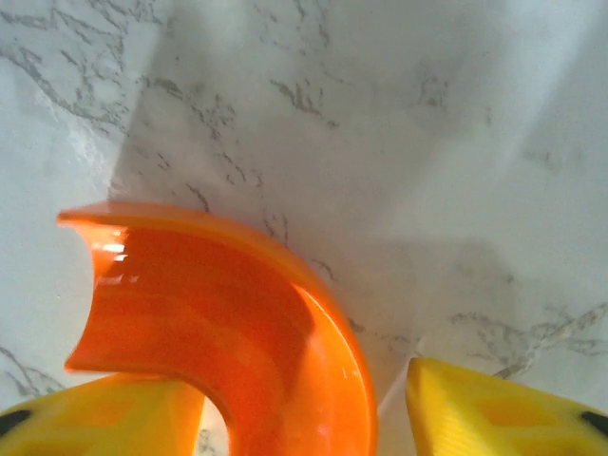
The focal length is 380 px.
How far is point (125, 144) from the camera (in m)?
0.082
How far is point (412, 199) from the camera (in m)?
0.088
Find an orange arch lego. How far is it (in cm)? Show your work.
Location: (203, 303)
Edge pixels: (85, 329), (349, 329)
Apparent size = 349 - 85 = 264 px
Real size ≈ 5.6 cm
Distance = focal length × real size / apparent size = 380 × 5.6 / 264 = 8.1 cm
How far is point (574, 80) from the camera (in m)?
0.084
